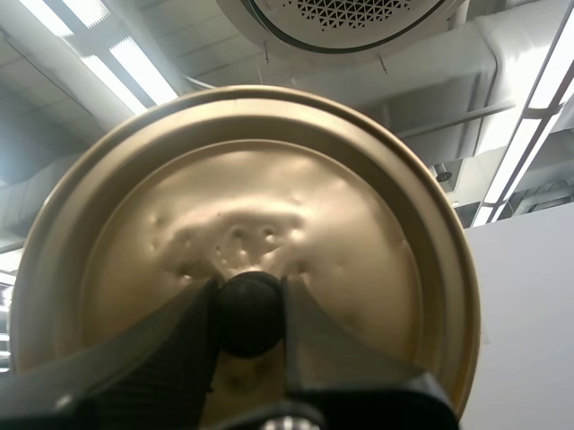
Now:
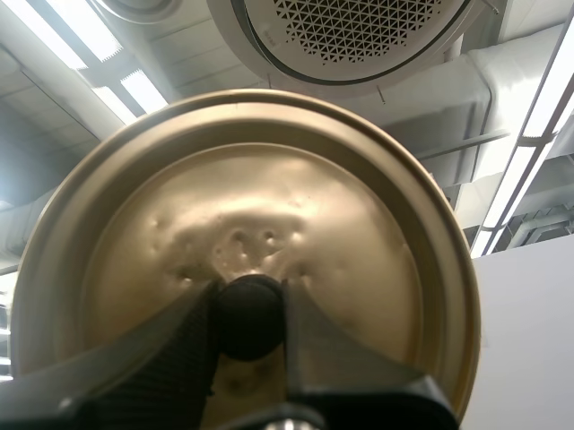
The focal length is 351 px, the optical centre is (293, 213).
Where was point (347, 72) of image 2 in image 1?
[347, 38]
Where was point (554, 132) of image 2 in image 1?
[561, 103]
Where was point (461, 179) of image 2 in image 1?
[463, 154]
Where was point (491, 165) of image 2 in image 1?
[495, 138]
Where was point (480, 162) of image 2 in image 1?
[483, 136]
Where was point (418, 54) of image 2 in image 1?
[422, 19]
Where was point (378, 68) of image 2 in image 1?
[379, 34]
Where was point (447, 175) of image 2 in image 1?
[448, 149]
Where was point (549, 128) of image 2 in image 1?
[556, 99]
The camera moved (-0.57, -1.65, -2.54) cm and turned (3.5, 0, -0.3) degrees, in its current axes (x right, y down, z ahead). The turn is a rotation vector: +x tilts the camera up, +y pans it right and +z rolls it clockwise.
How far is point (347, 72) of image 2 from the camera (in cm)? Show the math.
Same point in image 1: (347, 38)
Lens distortion: small
With the camera's turn undone = (347, 38) rotated by (-3.5, 0, 0.3) degrees = (346, 64)
Disparity in y = 64 - 72 = -8 px, too small to triangulate
Depth by eye: about 130.0 cm
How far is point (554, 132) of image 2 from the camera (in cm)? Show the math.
Same point in image 1: (561, 103)
Lens distortion: small
With the camera's turn undone = (561, 103) rotated by (-3.5, 0, 0.3) degrees = (557, 128)
Disparity in y = 128 - 132 = -4 px, too small to triangulate
Depth by eye: about 164.7 cm
